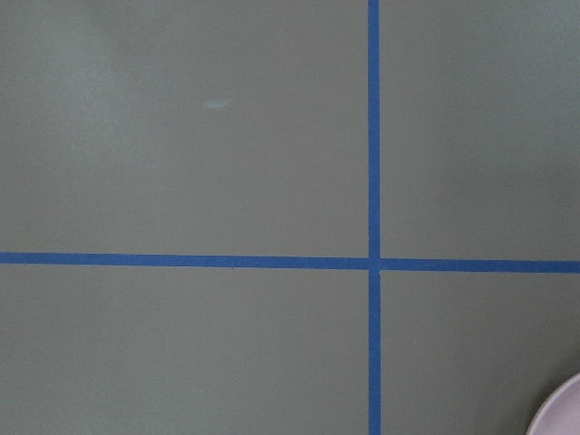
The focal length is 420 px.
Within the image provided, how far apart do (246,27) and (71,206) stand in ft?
0.75

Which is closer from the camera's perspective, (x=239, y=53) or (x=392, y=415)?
(x=392, y=415)

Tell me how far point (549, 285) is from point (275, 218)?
23.7cm

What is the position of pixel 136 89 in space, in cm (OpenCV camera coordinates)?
(-14.1, -12.0, 38.7)

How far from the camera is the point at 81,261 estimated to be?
0.37 meters

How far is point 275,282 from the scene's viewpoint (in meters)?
0.36

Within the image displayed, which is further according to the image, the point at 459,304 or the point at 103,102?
the point at 103,102

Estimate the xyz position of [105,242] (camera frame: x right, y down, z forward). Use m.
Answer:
(-0.164, 0.021, 0.374)

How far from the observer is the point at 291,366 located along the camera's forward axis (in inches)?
13.99

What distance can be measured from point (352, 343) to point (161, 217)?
0.20 meters

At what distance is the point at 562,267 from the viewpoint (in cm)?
35.1

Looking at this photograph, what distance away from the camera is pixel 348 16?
38.4 centimetres

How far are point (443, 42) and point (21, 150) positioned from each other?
397mm

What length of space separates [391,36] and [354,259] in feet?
0.67

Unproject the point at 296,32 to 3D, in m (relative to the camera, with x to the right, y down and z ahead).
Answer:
(0.006, -0.171, 0.385)

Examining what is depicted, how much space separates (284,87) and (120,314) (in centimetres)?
24.9

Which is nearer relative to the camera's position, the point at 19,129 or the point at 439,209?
the point at 439,209

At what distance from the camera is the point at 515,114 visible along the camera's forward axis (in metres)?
0.37

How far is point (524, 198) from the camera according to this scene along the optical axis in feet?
1.18

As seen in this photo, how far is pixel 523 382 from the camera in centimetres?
34.3

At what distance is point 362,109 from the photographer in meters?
0.37
